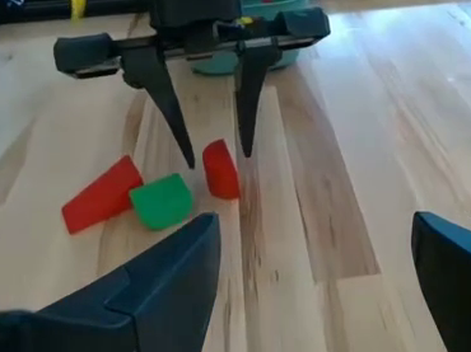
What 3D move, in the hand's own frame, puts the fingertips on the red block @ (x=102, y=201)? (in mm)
left: 142 mm, then down: 80 mm, then forward: 176 mm

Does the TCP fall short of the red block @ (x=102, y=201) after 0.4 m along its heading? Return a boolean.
false

